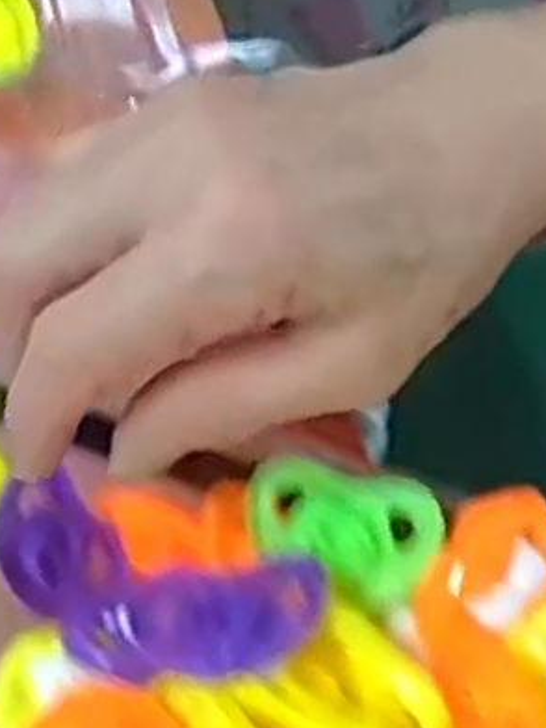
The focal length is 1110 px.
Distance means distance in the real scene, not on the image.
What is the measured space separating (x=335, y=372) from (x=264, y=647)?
6.7 cm

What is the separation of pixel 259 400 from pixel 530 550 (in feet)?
0.290

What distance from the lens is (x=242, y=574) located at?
263 mm

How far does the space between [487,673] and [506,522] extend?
0.120 ft

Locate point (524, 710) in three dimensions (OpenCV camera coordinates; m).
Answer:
(0.055, 0.076, 0.254)

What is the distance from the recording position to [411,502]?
27.3 centimetres

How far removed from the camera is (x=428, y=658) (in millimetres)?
264

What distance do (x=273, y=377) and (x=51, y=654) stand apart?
0.099m

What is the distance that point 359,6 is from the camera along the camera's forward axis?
627 millimetres

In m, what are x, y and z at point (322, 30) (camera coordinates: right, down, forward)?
(0.028, -0.189, 0.623)

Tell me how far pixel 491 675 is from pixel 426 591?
0.076 ft

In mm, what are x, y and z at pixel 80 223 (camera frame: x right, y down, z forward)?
(-37, -27, 210)

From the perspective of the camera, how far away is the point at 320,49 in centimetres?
63.0

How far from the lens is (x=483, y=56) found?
0.247 meters

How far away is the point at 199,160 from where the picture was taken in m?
0.207

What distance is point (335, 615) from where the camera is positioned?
25.6cm

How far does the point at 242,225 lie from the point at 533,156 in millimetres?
71

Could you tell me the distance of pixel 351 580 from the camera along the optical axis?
269mm
